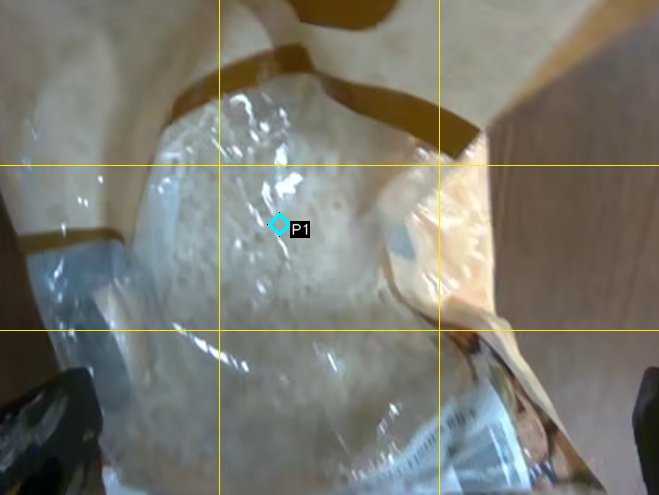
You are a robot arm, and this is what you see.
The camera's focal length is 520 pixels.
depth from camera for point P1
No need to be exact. Depth: 11 centimeters.
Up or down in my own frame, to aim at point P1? Direction: up.
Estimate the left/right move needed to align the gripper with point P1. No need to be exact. About 2 centimeters left, I think.
